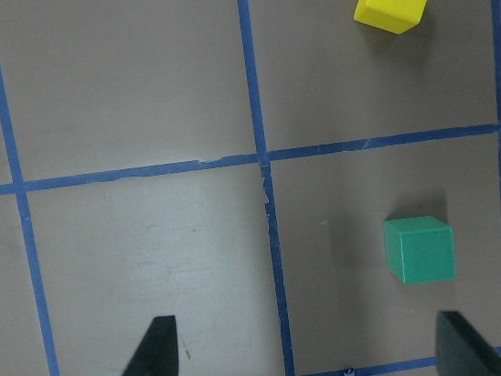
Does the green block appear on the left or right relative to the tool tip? Confirmed: right.
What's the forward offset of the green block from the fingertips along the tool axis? 22.7 centimeters in the pointing direction.
